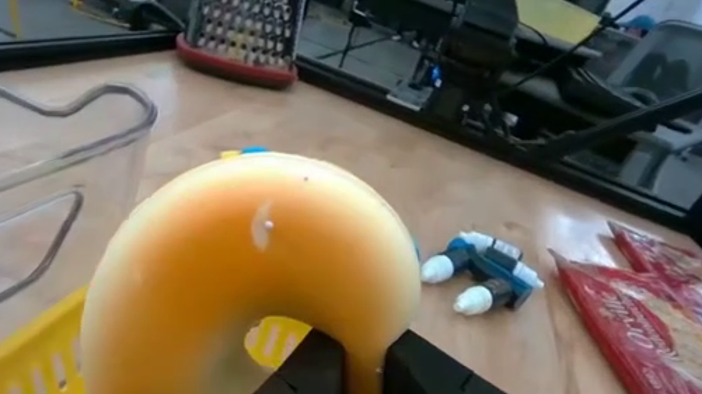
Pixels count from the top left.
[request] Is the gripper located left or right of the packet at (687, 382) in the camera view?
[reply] Left.
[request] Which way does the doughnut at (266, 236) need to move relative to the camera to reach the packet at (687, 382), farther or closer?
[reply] Farther.
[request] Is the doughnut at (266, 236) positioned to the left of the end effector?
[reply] Yes.
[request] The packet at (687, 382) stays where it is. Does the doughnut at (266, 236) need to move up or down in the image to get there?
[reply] Down.
